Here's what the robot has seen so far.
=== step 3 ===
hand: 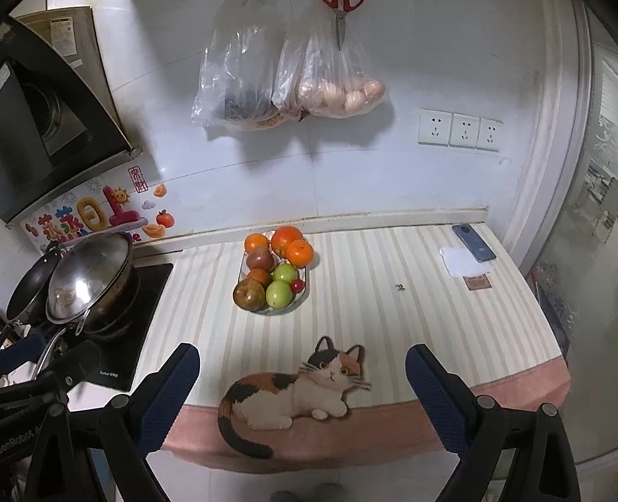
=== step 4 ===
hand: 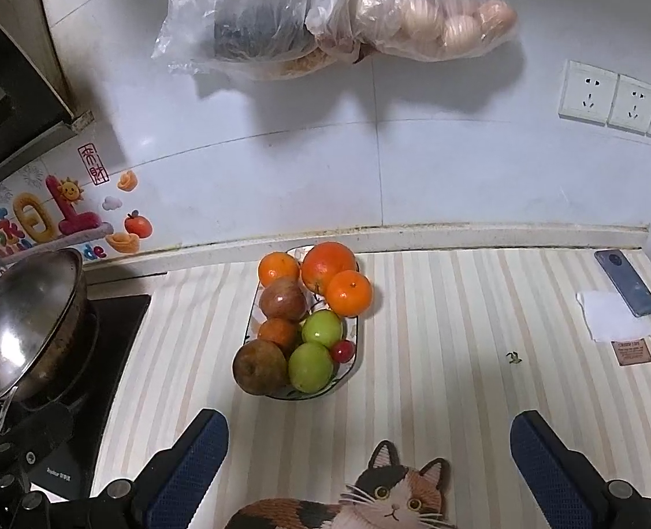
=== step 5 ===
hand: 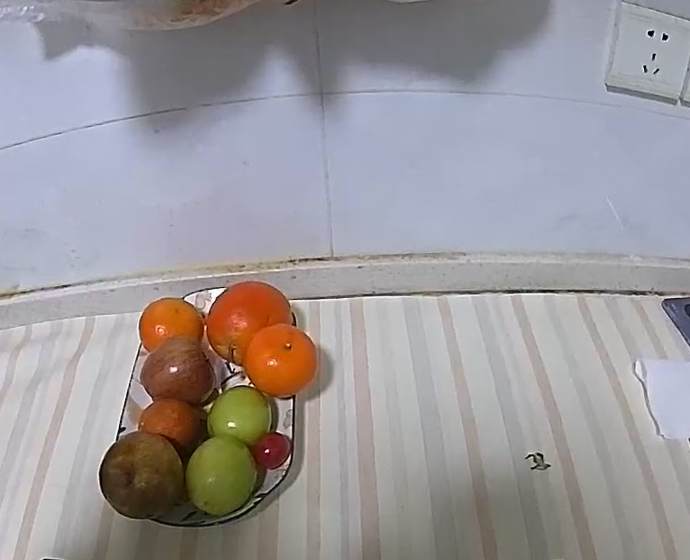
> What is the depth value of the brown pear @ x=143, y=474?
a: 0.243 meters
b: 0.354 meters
b
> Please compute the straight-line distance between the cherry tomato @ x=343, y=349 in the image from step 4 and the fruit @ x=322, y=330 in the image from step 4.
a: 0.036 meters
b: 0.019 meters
a
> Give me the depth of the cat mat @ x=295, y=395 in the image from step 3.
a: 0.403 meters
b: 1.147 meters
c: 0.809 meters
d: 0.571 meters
a
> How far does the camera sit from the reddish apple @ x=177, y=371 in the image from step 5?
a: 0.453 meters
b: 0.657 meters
a
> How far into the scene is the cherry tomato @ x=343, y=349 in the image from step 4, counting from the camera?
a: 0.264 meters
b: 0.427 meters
b
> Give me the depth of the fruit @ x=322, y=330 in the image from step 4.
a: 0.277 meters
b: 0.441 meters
b
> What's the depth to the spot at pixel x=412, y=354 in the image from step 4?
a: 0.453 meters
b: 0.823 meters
a
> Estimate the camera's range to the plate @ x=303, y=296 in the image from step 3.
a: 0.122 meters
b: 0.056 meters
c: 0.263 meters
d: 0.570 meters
d
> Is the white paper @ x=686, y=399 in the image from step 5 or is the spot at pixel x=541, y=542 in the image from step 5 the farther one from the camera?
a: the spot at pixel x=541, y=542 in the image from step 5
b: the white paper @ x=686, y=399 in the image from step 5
b
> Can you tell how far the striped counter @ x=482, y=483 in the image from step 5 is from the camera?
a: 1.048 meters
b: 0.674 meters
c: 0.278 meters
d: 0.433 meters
d
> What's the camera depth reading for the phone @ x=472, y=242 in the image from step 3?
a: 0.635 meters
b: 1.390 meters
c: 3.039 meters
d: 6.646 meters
a
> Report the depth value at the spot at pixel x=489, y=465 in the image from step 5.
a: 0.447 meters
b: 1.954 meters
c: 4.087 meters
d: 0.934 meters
a
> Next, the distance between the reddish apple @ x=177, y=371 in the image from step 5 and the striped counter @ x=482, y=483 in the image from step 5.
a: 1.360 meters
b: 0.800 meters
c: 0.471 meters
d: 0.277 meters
d
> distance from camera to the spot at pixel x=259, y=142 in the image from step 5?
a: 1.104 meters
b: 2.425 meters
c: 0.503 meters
c
